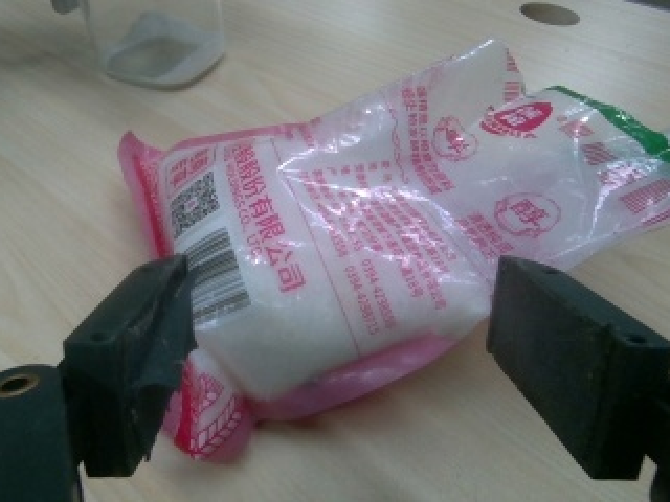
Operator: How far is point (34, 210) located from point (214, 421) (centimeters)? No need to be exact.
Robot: 15 cm
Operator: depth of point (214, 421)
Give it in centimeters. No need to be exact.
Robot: 13 cm
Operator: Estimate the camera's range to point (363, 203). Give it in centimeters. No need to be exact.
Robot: 15 cm
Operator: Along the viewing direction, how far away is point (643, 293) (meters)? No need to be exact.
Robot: 0.21 m
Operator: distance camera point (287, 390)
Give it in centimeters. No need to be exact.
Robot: 14 cm
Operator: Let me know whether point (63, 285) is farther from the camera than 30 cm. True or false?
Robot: false
